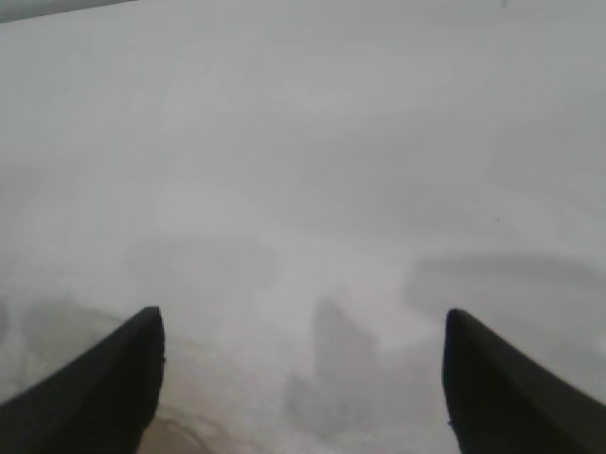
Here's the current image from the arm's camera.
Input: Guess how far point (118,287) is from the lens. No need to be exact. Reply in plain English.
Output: Looking through the camera, point (118,287) is about 29 cm away.
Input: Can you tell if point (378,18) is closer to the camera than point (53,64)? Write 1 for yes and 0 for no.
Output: 1
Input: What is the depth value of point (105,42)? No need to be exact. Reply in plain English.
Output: From the lens, point (105,42) is about 35 cm away.
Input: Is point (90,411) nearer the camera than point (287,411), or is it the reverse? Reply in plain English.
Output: Of point (90,411) and point (287,411), the lower depth value goes to point (90,411).
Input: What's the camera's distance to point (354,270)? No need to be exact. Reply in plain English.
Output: By my estimate, point (354,270) is 24 cm from the camera.
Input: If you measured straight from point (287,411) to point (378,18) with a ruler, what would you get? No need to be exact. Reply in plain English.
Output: The real-world distance between point (287,411) and point (378,18) is approximately 21 cm.
